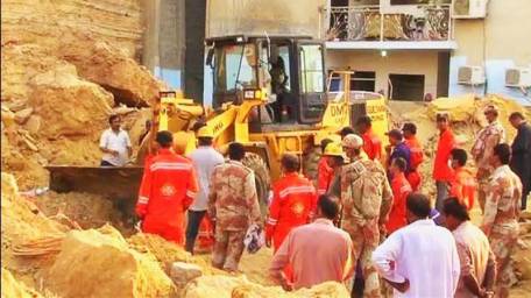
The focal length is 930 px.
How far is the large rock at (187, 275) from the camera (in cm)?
678.9
